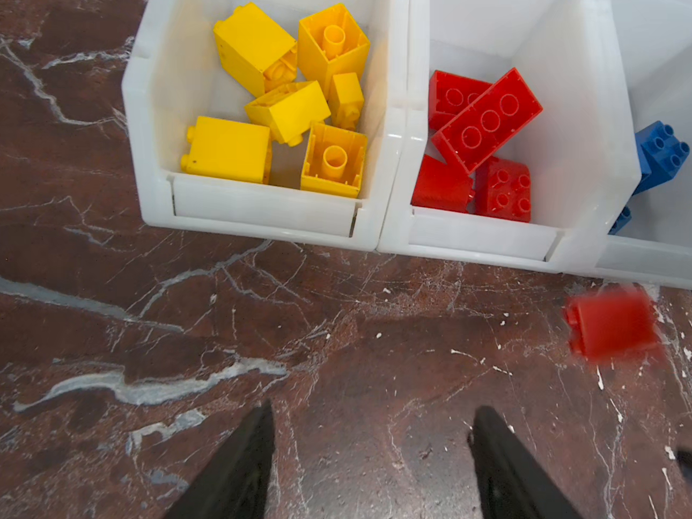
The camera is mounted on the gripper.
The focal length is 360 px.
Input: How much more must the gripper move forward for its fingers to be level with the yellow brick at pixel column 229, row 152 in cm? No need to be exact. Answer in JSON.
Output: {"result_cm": 13}
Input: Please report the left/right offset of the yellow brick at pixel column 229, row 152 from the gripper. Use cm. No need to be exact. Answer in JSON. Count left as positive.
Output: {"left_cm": 8}
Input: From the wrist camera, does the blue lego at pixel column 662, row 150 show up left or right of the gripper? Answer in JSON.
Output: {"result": "right"}
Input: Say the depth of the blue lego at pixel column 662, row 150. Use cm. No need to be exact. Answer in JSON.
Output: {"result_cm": 25}
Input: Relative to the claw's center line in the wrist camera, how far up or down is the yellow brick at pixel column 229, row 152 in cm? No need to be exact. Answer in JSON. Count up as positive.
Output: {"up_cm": 3}
